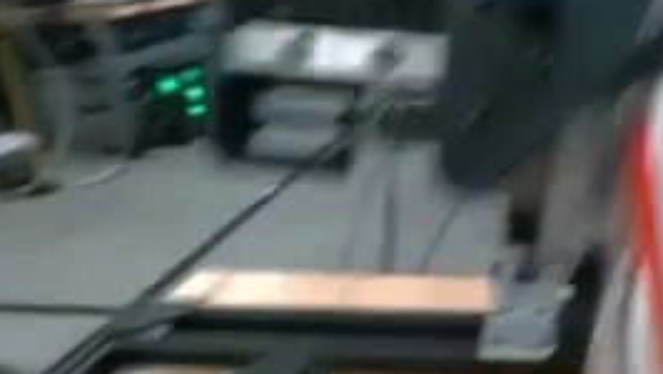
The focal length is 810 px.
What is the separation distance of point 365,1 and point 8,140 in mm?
4661

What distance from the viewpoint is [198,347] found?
0.624 metres

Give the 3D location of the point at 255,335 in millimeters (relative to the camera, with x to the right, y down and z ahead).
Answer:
(-56, 115, 643)

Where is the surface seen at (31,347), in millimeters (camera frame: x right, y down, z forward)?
(-900, 495, 2645)

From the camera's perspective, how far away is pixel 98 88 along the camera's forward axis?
15.726 feet

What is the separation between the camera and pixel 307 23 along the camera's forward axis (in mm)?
192

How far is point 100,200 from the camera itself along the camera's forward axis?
407.8cm

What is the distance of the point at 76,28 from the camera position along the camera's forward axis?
4.727 metres

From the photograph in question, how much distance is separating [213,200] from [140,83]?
120.1 centimetres

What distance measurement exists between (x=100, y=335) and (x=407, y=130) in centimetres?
51.3

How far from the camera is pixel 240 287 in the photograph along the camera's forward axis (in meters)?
0.744

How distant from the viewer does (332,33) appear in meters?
0.191

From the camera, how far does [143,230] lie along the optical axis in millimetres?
3614

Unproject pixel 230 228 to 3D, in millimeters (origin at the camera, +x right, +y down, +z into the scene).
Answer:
(-402, 174, 3489)

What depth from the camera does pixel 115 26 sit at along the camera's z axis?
477.9cm
